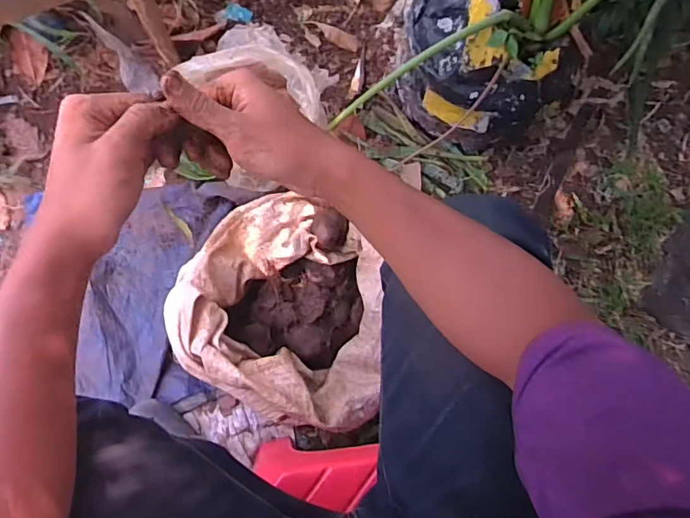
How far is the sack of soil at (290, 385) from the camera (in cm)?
78.2
